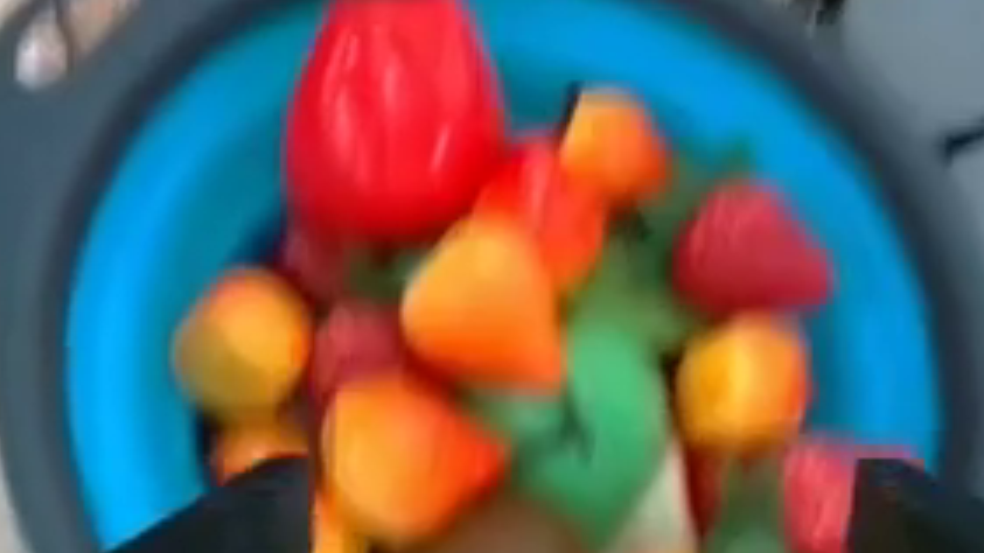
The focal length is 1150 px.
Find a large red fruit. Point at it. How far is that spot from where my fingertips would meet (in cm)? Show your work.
Where the fingertips would meet: pixel (587, 506), depth ≈ 10.9 cm
Large red fruit: pixel (393, 110), depth ≈ 24.5 cm
Forward = object depth - fingertip depth = 24.5 - 10.9 = 13.6 cm
Right of the fingertips ≈ -2.8 cm
Down from the fingertips ≈ -6.2 cm
Distance = √(forward² + right² + down²) = √(13.6² + (-2.8)² + (-6.2)²) = 15.2 cm
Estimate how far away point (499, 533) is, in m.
0.226
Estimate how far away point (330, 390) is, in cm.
23.9
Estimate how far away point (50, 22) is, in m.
0.231
